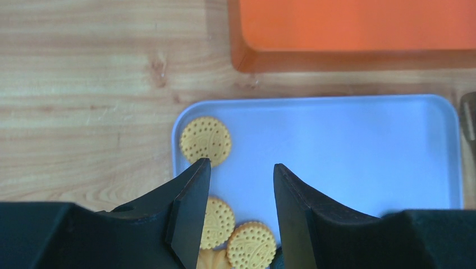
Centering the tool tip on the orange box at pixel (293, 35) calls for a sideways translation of 1.5 inches to the right.
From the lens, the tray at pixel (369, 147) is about 10.2 inches away.
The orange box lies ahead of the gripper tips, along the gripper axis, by 3.7 inches.
